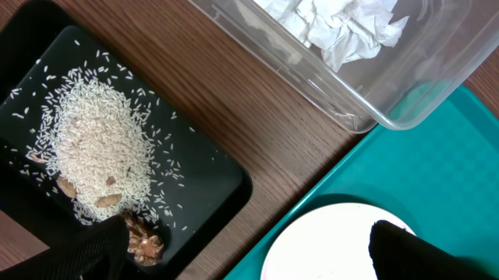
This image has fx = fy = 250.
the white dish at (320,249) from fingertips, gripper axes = right by 3.2 inches; down by 6.7 inches; forward by 5.4 inches
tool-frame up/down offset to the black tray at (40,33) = up by 2.3 inches
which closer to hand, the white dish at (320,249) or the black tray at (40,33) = white dish
